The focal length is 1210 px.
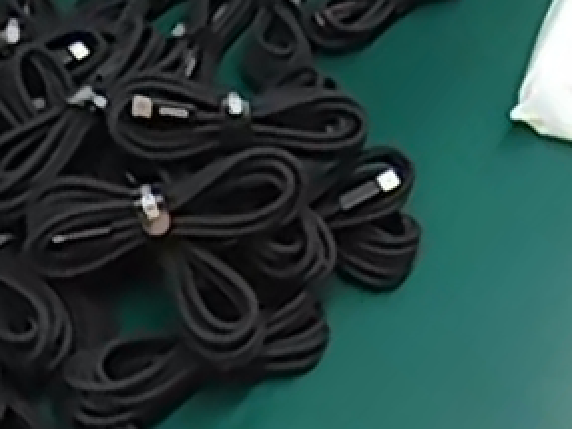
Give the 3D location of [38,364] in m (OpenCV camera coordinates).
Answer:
(-0.095, 0.057, 0.462)

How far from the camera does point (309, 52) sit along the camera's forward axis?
60.6 cm

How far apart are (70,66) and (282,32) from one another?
11.1cm

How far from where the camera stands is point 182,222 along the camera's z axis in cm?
47.0

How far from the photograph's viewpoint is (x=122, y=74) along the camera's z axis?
0.513 m

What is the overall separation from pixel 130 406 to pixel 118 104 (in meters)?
0.121

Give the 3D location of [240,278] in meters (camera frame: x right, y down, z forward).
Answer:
(-0.018, 0.025, 0.468)

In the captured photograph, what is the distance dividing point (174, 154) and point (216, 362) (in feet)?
0.303

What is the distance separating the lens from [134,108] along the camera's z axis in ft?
1.593

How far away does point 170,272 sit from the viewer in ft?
1.566

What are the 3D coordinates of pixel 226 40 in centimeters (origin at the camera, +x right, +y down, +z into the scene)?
(-3.0, -8.6, 60.3)

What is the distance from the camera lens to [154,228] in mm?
469

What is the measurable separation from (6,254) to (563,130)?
0.889 feet

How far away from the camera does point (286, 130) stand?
502 millimetres

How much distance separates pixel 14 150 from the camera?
1.617 ft

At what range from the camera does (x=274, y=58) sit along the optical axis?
598 mm
